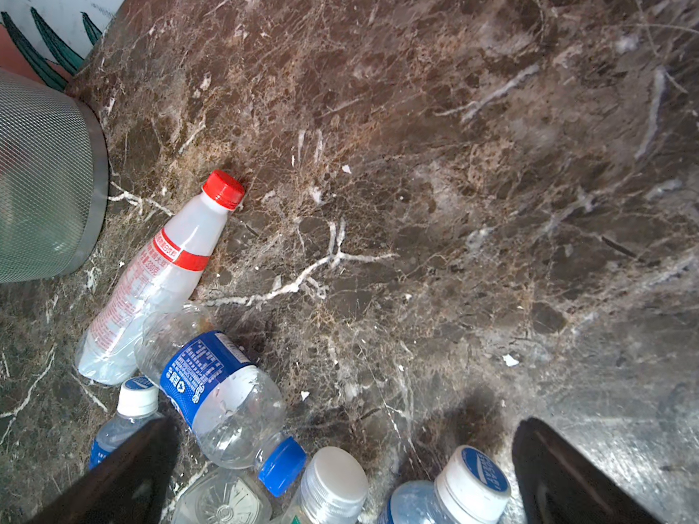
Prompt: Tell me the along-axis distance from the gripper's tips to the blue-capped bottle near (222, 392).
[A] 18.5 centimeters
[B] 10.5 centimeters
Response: B

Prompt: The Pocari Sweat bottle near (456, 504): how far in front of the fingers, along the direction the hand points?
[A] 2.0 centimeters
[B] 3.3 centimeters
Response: B

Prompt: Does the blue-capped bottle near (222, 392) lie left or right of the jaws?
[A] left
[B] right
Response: A

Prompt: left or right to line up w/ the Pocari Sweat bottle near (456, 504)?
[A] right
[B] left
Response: A

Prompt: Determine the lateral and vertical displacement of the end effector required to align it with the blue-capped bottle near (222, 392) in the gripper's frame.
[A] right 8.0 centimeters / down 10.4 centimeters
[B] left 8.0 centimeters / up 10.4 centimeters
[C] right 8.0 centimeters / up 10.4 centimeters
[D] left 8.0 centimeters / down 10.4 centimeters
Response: D

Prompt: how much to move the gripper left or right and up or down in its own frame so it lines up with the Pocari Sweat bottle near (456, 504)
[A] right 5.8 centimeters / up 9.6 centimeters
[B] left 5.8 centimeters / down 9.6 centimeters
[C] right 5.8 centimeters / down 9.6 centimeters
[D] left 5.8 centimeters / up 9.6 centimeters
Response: C

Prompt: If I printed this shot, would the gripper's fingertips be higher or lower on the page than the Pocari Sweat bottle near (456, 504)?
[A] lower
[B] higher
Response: B

